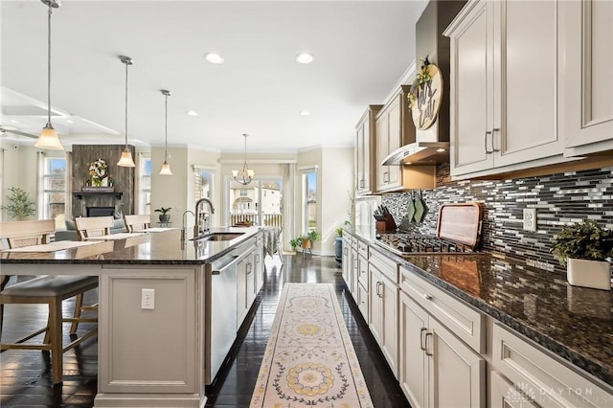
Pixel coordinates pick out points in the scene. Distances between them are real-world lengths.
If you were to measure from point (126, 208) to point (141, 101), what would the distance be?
4242mm

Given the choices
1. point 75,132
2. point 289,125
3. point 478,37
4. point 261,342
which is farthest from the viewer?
point 75,132

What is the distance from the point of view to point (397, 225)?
358cm

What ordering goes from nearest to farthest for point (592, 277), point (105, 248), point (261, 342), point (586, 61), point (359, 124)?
point (586, 61) → point (592, 277) → point (105, 248) → point (261, 342) → point (359, 124)

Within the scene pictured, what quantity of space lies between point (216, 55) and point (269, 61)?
0.54 meters

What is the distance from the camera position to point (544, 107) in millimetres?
1053

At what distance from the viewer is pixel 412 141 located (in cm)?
258

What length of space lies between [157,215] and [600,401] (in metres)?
7.77

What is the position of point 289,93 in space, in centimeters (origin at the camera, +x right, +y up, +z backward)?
(-23, 153, -384)

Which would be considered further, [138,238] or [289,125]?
[289,125]

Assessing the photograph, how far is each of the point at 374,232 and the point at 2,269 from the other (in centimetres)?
344

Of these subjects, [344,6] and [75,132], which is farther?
[75,132]

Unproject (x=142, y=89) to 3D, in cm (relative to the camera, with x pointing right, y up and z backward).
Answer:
(-222, 155, -377)

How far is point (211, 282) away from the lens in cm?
181

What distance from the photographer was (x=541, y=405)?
721 millimetres

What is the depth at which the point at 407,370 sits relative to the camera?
5.31 ft

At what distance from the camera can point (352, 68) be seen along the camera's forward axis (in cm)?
314

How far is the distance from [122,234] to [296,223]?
15.4 ft

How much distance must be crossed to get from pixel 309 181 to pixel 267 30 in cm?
503

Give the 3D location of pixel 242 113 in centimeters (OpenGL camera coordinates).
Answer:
(-107, 153, -470)

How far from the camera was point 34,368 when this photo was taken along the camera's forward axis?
2086 millimetres

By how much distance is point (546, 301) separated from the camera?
0.92m

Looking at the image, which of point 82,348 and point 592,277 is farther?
point 82,348
